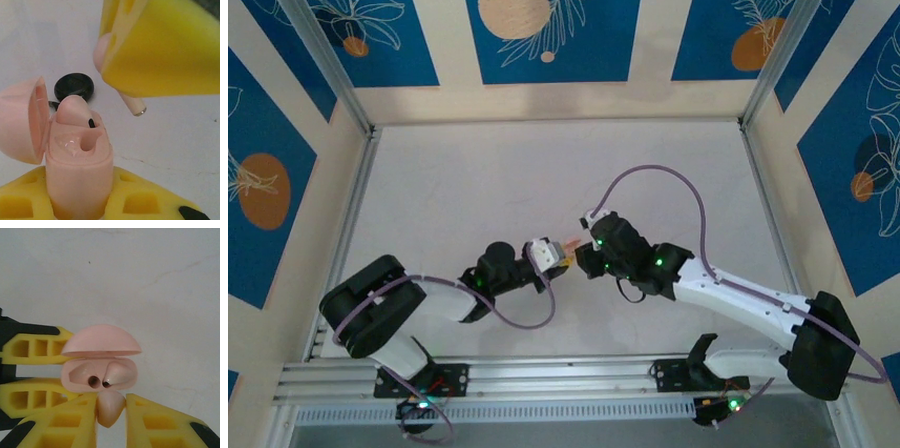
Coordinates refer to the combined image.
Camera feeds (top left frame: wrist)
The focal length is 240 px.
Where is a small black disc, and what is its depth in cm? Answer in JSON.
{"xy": [75, 86], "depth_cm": 28.7}
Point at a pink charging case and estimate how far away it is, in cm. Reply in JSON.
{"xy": [79, 159], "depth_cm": 6.5}
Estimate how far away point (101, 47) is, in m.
0.076
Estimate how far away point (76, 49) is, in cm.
39.2
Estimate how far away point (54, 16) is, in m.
0.517
